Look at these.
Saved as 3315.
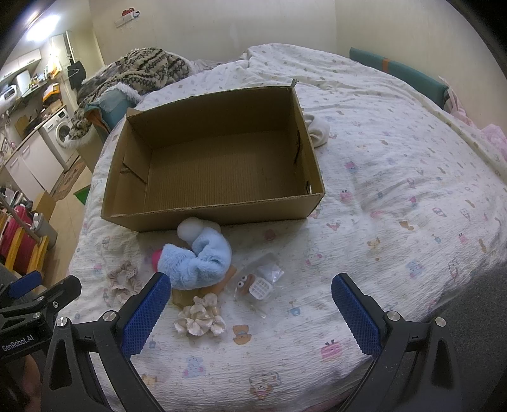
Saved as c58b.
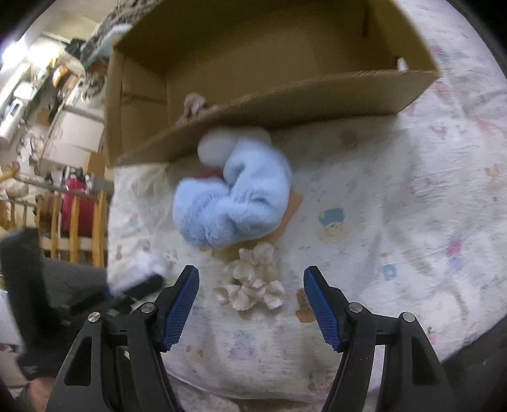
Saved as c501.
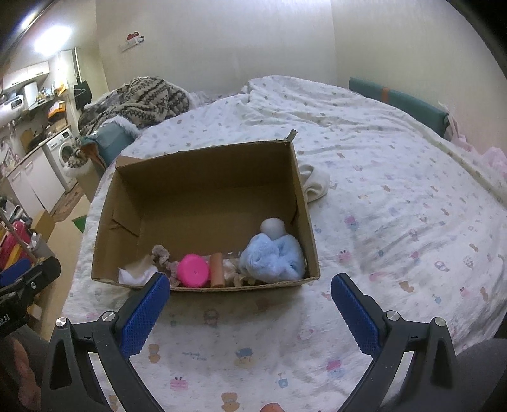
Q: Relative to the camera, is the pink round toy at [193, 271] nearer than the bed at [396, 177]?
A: Yes
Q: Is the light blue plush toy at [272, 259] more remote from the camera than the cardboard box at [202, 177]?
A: No
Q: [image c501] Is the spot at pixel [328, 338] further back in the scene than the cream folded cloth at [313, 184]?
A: No
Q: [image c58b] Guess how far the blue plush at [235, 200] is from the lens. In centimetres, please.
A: 10.6 cm
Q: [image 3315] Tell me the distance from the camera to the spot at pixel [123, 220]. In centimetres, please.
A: 21.7 cm
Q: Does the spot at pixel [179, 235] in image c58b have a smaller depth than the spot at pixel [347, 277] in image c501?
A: No
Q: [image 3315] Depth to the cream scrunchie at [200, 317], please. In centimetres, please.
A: 17.7 cm
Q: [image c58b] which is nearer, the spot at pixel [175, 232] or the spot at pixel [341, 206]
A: The spot at pixel [341, 206]
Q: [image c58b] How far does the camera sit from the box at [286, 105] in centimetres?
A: 10.2 cm
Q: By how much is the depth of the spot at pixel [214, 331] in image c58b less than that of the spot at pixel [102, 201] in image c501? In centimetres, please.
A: 23.3 cm
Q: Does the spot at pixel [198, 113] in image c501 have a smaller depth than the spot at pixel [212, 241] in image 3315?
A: No
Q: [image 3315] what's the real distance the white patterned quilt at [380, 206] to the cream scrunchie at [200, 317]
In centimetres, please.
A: 30.3 cm
